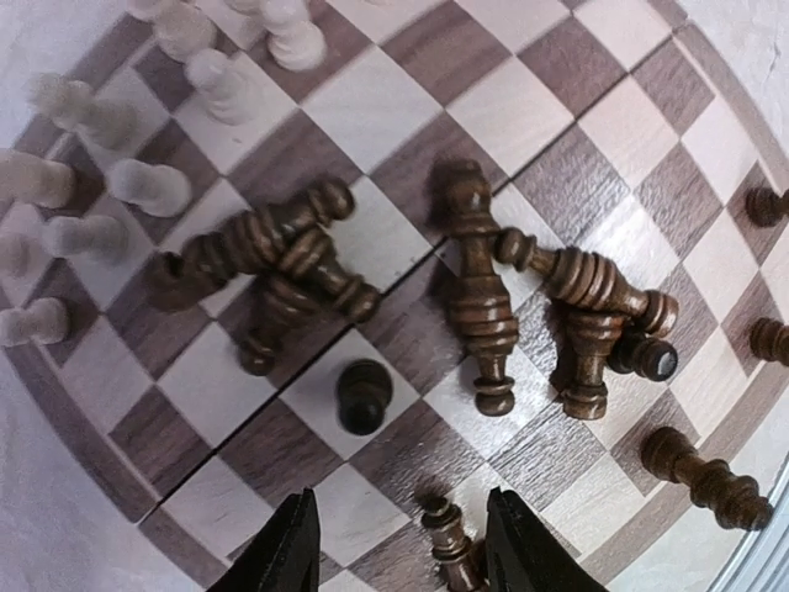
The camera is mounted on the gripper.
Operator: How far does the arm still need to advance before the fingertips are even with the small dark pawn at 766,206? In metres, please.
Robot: 0.055 m.
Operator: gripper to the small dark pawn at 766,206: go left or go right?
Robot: Right, that's it.
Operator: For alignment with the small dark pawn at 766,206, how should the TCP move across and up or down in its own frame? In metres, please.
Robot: The gripper should go 0.134 m right and 0.066 m up.
